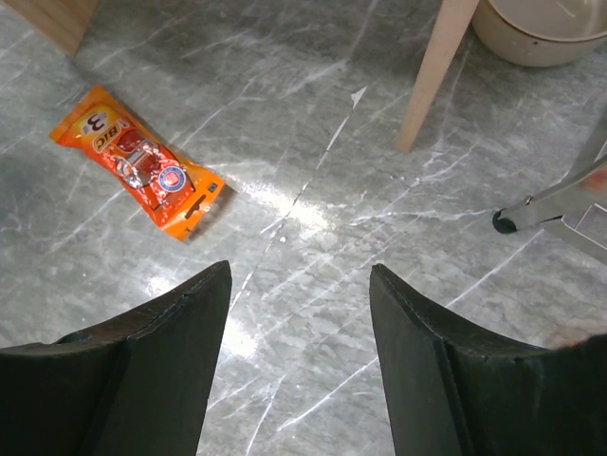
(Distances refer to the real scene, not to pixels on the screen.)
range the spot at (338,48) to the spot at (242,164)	15.6 centimetres.
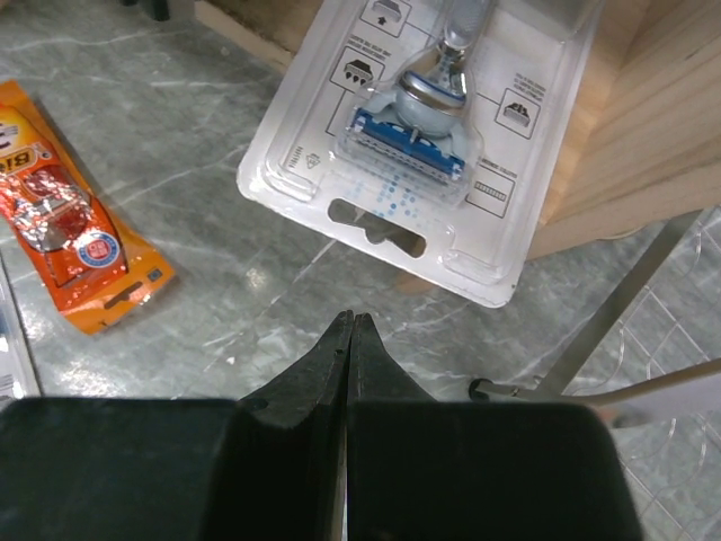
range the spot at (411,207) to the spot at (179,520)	13.4 centimetres.
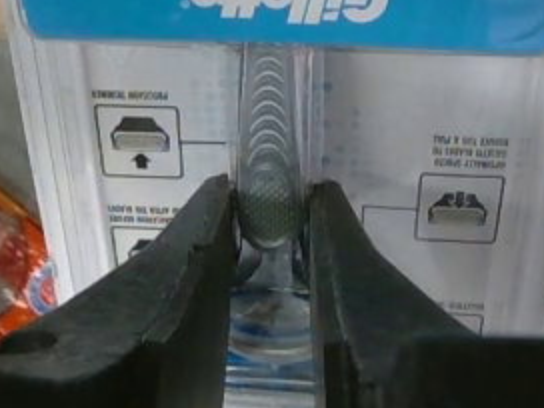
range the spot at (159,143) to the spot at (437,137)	5.1 centimetres.
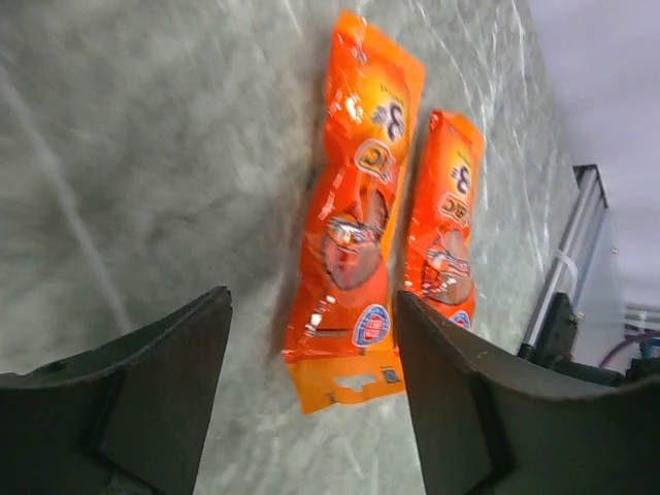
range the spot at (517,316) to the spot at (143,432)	35.9 centimetres.
